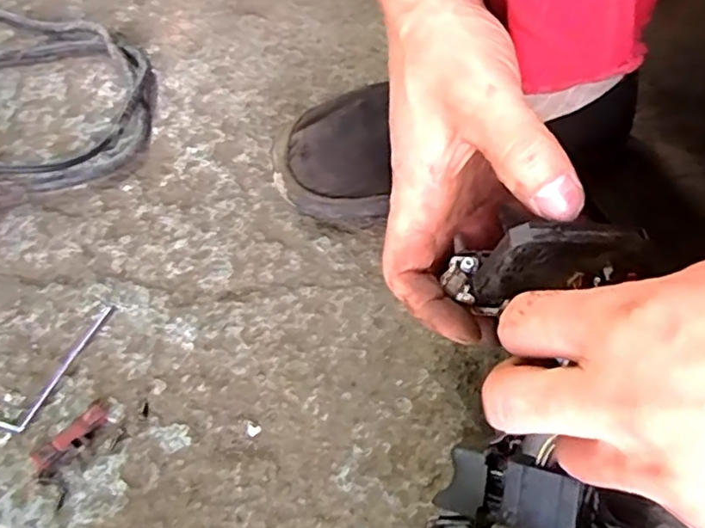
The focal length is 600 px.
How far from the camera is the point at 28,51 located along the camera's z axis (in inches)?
22.20

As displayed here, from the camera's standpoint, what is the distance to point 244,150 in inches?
18.55

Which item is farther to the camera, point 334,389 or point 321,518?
point 334,389

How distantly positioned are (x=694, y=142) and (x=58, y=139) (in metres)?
0.505

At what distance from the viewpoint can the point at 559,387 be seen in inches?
7.64

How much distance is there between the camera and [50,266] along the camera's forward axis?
1.325 ft

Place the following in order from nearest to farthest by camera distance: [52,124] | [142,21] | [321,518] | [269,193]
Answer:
[321,518]
[269,193]
[52,124]
[142,21]

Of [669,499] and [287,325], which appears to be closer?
[669,499]

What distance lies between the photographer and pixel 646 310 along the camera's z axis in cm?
17.8

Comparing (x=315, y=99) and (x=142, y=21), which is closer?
(x=315, y=99)

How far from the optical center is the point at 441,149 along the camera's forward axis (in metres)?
0.260

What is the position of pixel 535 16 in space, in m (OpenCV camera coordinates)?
(0.077, -0.104, 0.251)

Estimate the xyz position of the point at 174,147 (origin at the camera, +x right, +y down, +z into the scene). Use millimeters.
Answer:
(-140, -92, 477)

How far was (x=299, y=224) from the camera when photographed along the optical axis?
0.422 metres

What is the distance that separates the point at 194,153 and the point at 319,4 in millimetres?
250

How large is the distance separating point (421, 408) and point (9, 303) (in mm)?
265

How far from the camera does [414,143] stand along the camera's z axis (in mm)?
265

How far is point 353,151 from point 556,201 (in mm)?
183

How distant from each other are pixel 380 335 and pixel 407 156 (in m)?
0.131

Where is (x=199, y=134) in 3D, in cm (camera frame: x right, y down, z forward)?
(-12.2, -10.4, 48.4)

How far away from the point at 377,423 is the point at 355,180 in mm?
157

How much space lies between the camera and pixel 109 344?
0.363 metres

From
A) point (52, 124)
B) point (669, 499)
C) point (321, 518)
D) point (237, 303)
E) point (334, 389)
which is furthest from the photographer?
point (52, 124)
